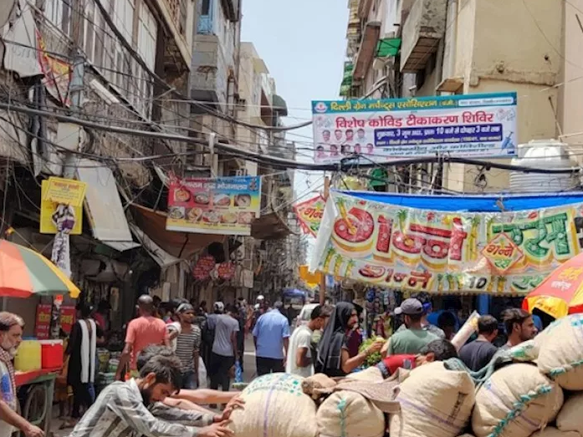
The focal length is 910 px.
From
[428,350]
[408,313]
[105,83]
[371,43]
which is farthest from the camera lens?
[371,43]

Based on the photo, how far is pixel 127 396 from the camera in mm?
4780

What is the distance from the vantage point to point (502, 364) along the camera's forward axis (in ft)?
15.6

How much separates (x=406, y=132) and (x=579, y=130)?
3.22 m

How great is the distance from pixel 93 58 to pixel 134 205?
3.52m

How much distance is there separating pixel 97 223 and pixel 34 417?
4.70m

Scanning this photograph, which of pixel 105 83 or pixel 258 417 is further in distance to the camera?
pixel 105 83

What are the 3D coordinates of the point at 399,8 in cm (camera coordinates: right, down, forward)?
(303, -589, 2551)

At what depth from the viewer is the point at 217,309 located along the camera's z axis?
60.5 feet

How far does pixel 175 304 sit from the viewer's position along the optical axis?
15.2 m

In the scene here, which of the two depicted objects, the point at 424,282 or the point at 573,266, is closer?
the point at 573,266

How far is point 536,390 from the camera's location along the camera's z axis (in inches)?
173

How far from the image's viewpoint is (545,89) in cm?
1634

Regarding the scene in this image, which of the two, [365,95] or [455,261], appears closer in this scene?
[455,261]

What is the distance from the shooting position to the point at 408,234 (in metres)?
10.4

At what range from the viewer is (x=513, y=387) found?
445 centimetres

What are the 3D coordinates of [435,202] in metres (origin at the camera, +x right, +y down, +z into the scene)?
(1.77, -0.20, 11.10)

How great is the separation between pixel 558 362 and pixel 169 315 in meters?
10.9

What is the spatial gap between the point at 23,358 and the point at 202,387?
4469 mm

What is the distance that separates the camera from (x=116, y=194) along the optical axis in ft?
56.3

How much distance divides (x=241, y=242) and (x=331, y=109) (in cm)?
2562

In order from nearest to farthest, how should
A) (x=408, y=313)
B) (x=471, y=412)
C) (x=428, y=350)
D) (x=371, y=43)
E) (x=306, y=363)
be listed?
(x=471, y=412)
(x=428, y=350)
(x=408, y=313)
(x=306, y=363)
(x=371, y=43)

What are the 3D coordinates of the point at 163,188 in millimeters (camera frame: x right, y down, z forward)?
(-2990, -704, 21918)
